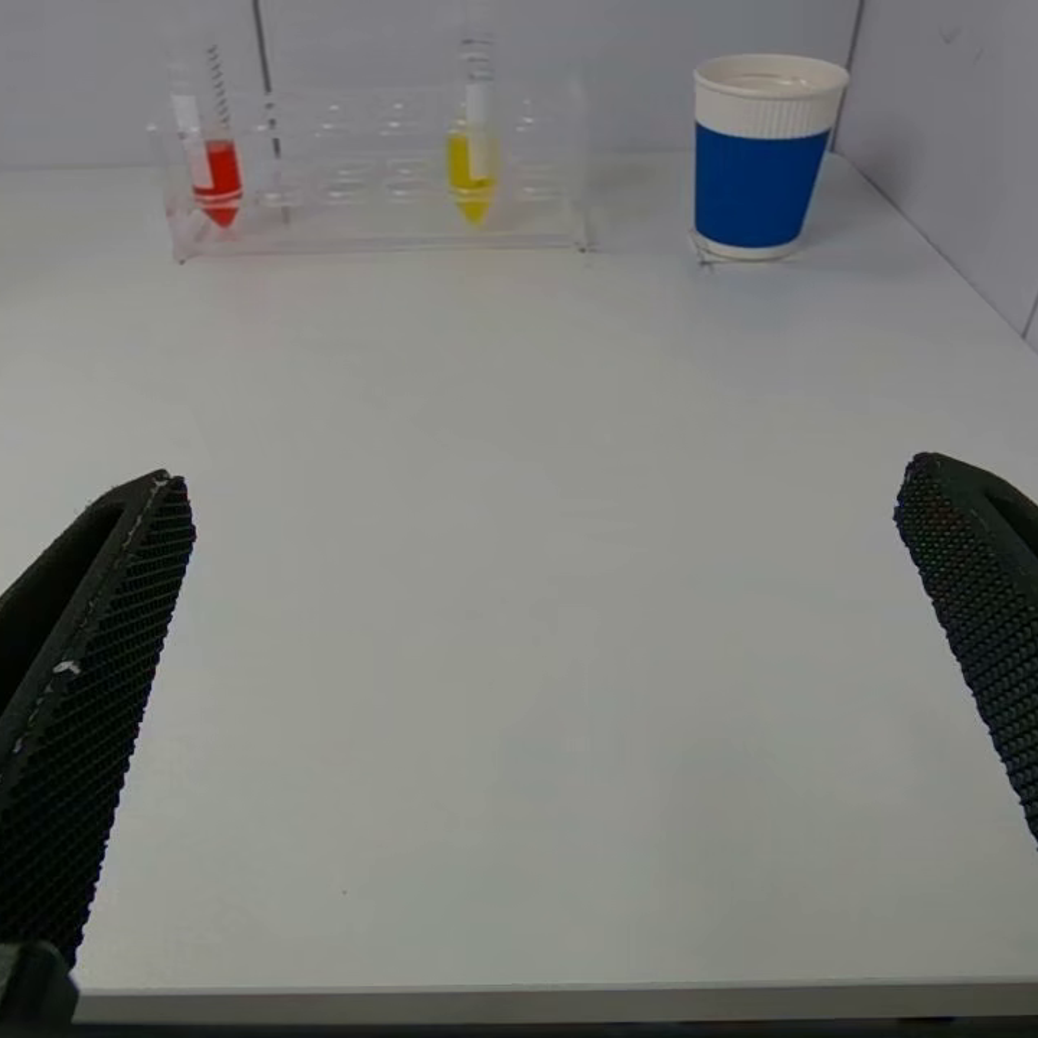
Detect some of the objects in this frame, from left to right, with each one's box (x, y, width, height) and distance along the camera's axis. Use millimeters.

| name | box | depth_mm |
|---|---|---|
| clear test tube rack | [148, 76, 443, 186] | 577 |
| test tube | [172, 37, 70, 191] | 492 |
| test tube | [448, 0, 49, 226] | 504 |
| blue paper cup | [695, 55, 154, 206] | 462 |

